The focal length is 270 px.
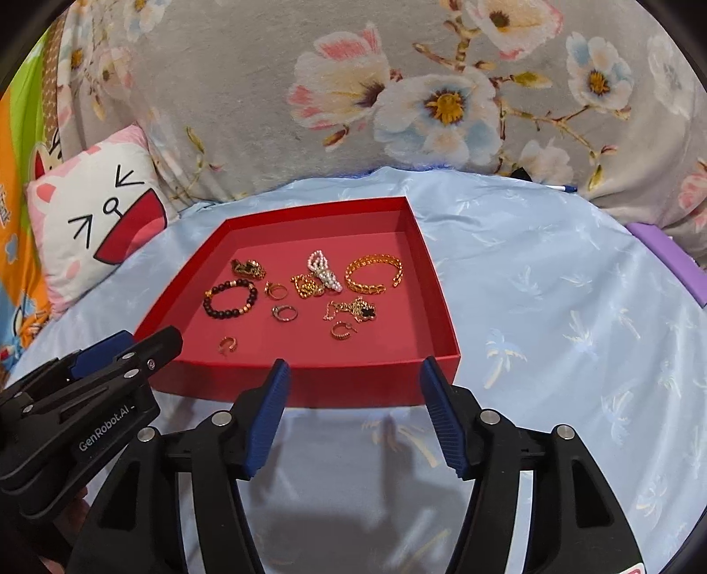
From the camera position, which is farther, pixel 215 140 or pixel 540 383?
pixel 215 140

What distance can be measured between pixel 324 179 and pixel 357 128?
0.379 ft

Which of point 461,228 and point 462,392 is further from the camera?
point 461,228

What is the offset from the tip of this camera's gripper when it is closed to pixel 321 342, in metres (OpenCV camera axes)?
(-0.028, 0.000, 0.088)

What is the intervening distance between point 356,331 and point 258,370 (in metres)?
0.097

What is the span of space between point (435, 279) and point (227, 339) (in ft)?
0.597

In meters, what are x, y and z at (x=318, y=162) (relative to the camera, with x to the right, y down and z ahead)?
(-0.069, -0.252, 0.466)

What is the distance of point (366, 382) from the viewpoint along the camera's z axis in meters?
0.147

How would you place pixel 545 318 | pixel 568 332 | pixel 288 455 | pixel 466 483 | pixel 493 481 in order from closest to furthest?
pixel 493 481 < pixel 466 483 < pixel 288 455 < pixel 568 332 < pixel 545 318

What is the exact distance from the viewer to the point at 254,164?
18.53 inches

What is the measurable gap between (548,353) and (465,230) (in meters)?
0.198

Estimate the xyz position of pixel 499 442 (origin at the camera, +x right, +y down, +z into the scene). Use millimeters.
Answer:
(40, 40, 61)

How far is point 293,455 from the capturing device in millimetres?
146

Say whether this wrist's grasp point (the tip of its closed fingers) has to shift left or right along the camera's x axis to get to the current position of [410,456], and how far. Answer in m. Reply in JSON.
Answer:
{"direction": "right", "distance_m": 0.031}

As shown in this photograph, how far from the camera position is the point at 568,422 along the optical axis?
0.425 feet

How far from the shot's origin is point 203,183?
50.2 cm

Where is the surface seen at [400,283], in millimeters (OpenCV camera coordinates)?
(43, -13, 260)

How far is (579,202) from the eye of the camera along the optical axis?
32.7 cm

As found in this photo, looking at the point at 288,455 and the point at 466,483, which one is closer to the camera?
the point at 466,483

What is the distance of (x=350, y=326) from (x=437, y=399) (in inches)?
5.44

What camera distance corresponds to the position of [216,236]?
0.309 m

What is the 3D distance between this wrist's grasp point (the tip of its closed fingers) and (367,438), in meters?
0.055

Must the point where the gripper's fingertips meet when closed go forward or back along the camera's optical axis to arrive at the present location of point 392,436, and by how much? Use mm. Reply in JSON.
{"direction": "forward", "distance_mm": 22}

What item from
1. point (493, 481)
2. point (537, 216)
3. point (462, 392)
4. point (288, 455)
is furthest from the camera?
point (537, 216)

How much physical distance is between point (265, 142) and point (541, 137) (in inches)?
19.99

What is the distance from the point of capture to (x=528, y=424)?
13.8cm

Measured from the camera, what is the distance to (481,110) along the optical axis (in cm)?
34.0
